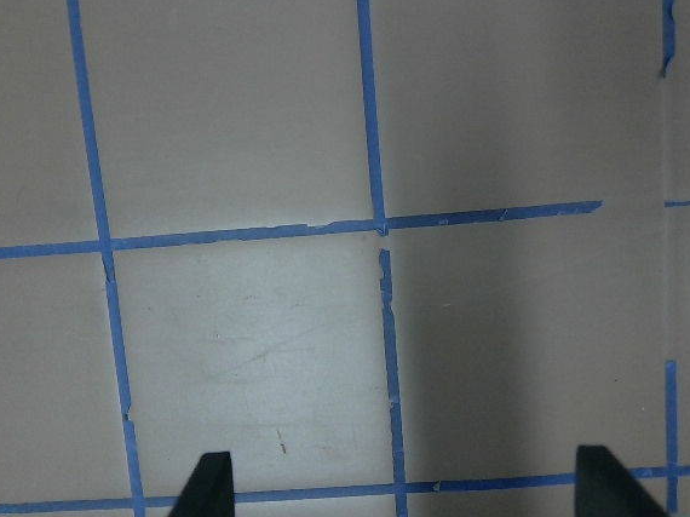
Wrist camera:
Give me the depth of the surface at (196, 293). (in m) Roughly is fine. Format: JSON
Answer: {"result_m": 0.50}
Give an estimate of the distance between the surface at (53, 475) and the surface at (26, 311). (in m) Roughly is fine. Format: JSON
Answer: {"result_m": 0.16}
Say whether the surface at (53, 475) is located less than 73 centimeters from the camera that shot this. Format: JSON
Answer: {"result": true}
